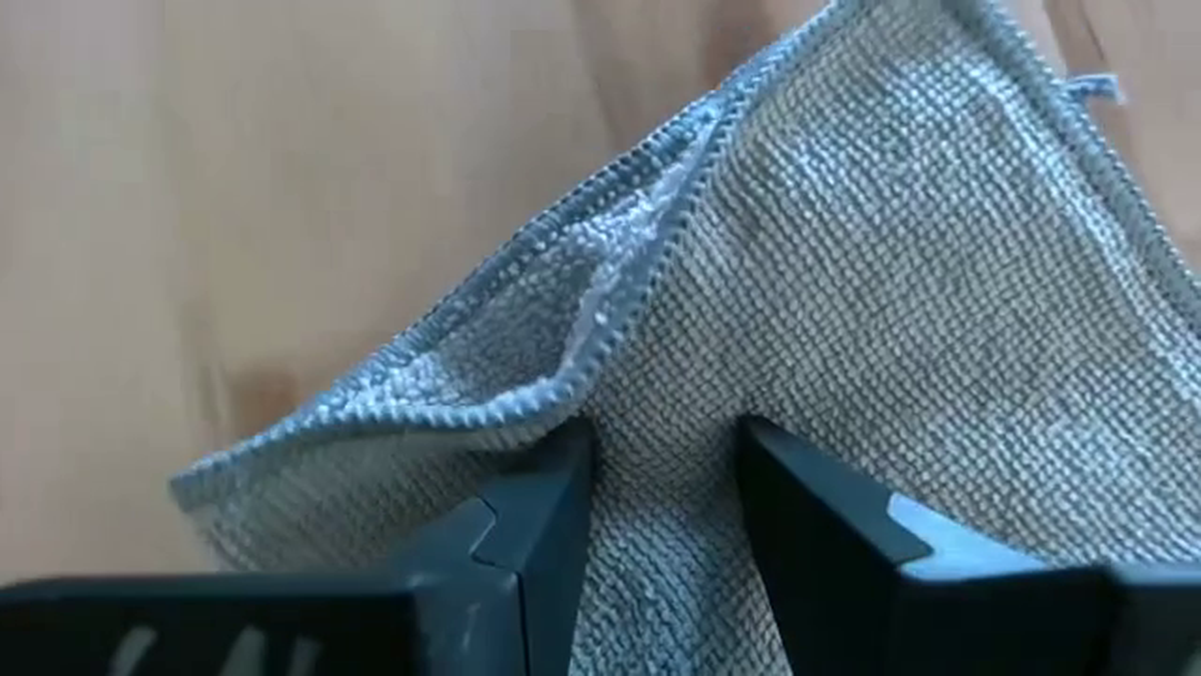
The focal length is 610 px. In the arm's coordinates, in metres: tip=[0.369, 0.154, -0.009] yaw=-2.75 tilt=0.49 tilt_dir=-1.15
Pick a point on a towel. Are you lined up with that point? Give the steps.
Towel: pixel (661, 406)
Spot straight below the gripper: (668, 443)
Error right in the image ≈ -0.002 m
Error up in the image ≈ 0.006 m
Image right, in the arm's axes = (cos(yaw), sin(yaw)) = (cos(-2.75), sin(-2.75)) = (-0.924, -0.382)
Image up, in the arm's axes = (-sin(yaw), cos(yaw)) = (0.382, -0.924)
Move = error right * image right + error up * image up = -0.002 * (-0.924, -0.382) + 0.006 * (0.382, -0.924) = (0.004, -0.005) m
Goal = tip + move = (0.369, 0.154) + (0.004, -0.005) = (0.373, 0.149) m
Distance to move = sqrt(0.004^2 + (-0.005)^2) = 0.006 m
Lined up (within 0.02 m)? 0.006 < 0.02, so yes
